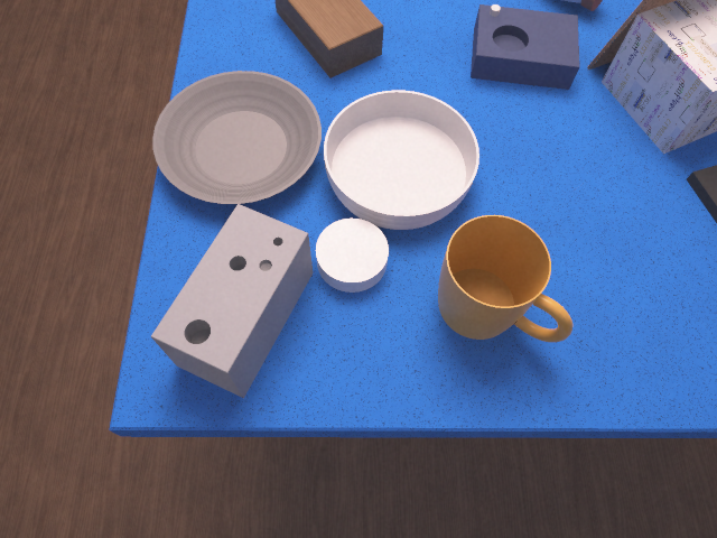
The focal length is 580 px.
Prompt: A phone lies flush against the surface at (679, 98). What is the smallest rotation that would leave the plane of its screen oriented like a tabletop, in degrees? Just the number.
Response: 90

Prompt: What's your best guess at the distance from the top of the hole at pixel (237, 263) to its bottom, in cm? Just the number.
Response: 1.4

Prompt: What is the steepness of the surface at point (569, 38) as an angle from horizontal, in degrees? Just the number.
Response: 0

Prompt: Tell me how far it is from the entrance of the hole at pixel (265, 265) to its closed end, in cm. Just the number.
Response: 0.5

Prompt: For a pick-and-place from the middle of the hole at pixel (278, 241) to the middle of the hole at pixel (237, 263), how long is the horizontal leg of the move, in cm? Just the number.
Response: 3.3

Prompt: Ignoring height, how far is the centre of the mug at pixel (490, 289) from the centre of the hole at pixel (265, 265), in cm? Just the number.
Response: 16.3

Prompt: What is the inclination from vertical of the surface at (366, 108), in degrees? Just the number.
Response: 6

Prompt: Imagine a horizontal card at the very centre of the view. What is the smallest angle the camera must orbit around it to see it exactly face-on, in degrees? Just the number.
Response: 26

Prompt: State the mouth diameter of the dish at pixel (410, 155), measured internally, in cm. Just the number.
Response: 13.0

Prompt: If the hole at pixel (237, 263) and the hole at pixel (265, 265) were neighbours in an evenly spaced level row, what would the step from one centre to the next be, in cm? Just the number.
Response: 2.0

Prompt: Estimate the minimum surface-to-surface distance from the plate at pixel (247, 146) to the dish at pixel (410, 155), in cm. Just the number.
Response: 0.5

